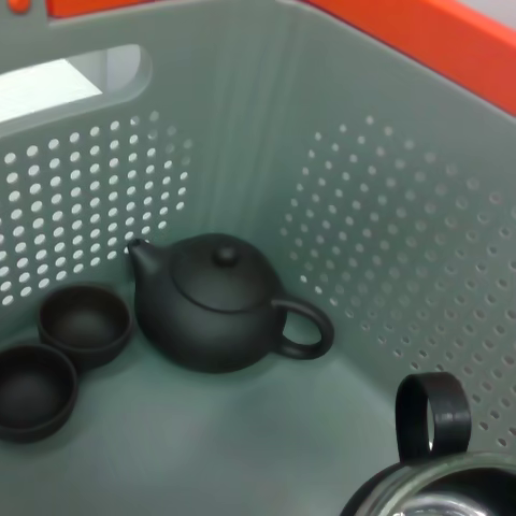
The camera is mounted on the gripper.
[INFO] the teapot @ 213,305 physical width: 0.09 metres
